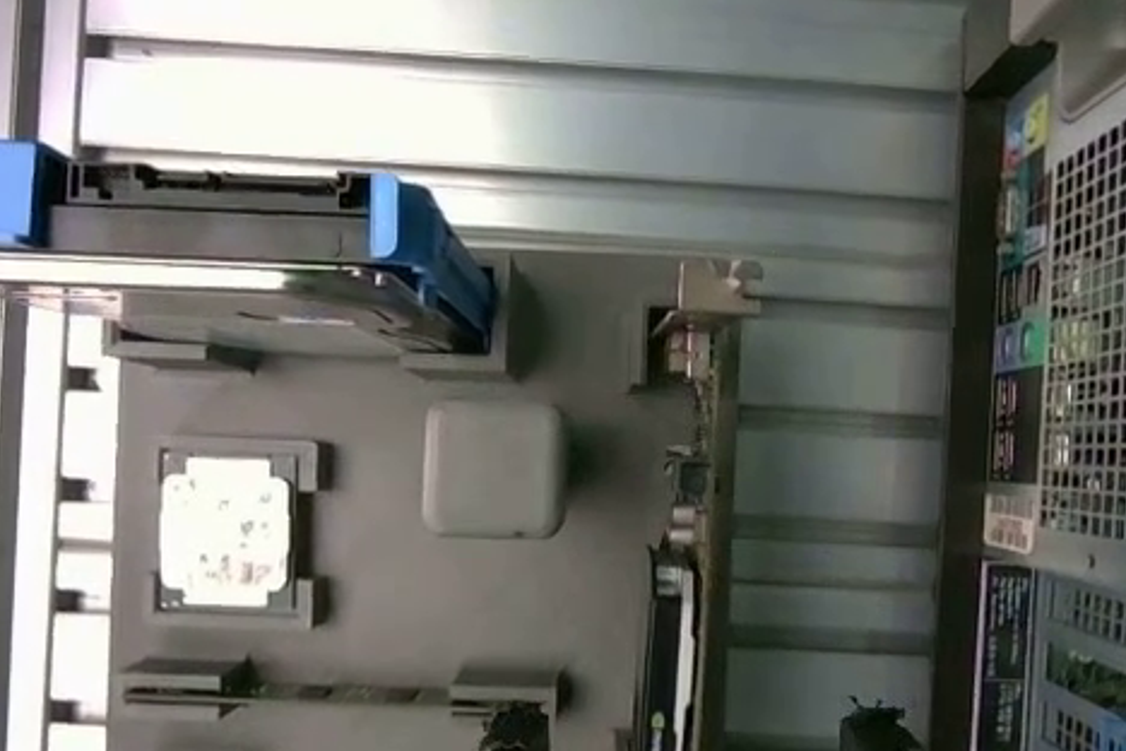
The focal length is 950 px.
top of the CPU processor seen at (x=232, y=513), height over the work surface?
23 mm
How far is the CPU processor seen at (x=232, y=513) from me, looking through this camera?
317 mm
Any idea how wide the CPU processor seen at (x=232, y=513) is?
48 mm
